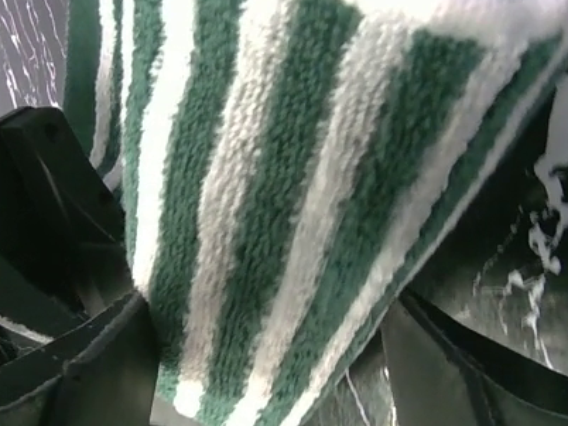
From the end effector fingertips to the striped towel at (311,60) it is 7.8 centimetres.
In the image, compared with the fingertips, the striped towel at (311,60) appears higher.
